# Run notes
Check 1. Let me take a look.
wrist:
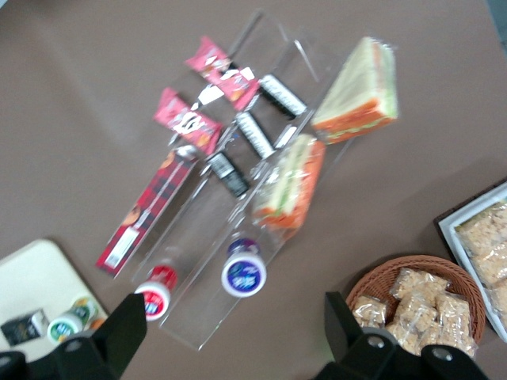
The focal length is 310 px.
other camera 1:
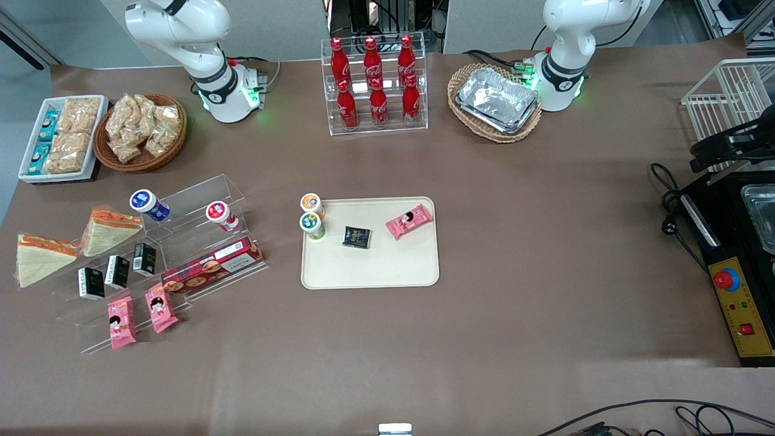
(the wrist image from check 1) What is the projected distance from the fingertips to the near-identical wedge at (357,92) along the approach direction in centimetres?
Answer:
About 22.6 cm along the axis.
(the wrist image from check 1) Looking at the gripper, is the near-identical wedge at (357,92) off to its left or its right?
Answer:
Confirmed: right.
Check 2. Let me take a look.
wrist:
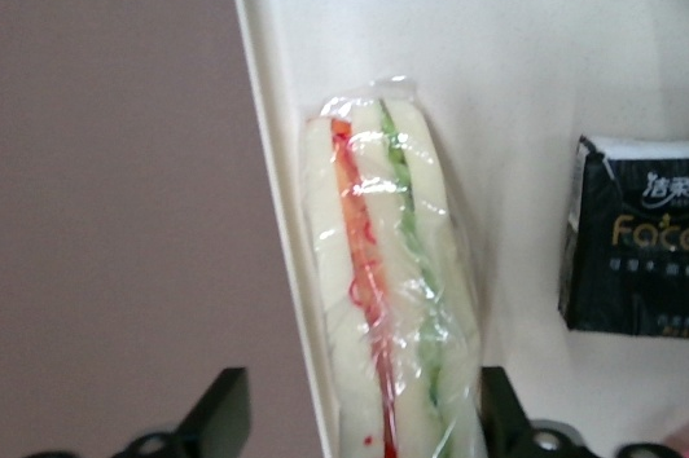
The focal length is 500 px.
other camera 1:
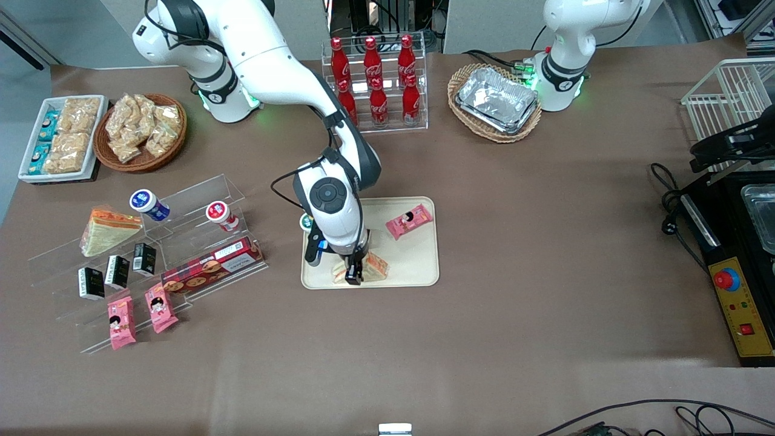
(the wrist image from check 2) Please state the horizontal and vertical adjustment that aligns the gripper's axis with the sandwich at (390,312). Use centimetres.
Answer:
Adjust 0.7 cm to the right and 2.4 cm up.
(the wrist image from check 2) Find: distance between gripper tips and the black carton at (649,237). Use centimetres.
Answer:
approx 10.9 cm
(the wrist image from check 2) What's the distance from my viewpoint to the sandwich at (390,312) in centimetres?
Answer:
14.6 cm.
